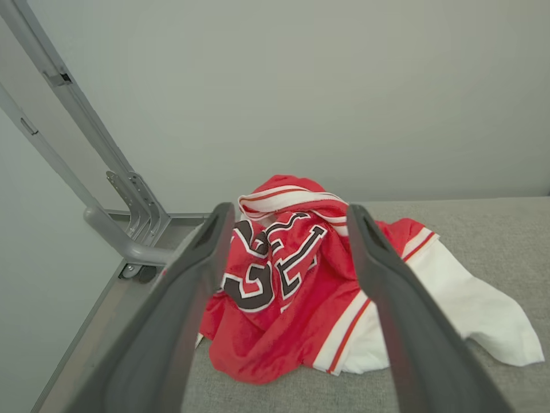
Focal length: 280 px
Operator: Depth estimate for the garment seen at (301, 298), please.
A) 0.36 m
B) 0.14 m
C) 0.22 m
Robot: C)
Operator: distance camera the spot at (0, 222)
A) 0.26 m
B) 0.15 m
C) 0.46 m
D) 0.79 m
Robot: C)
Operator: Guess how far the spot at (440, 227) is from the lens.
A) 0.28 m
B) 0.61 m
C) 0.13 m
Robot: A)
